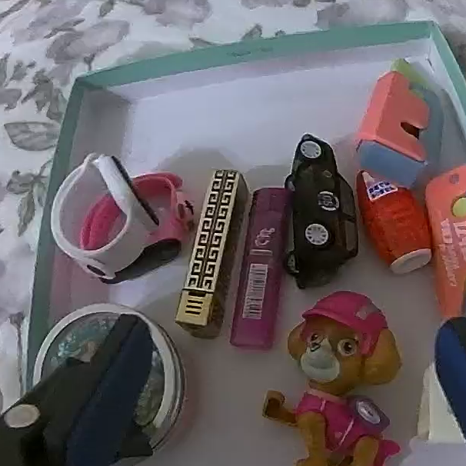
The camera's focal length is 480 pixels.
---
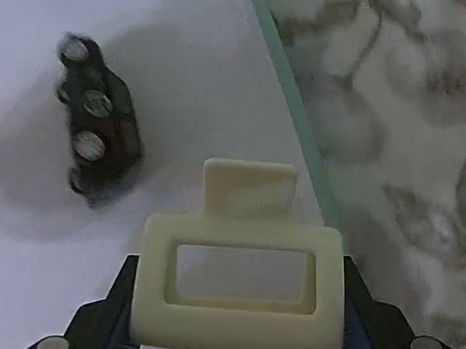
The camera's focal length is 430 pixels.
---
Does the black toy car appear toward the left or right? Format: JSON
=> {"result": "left"}
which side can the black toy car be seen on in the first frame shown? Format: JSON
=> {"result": "right"}
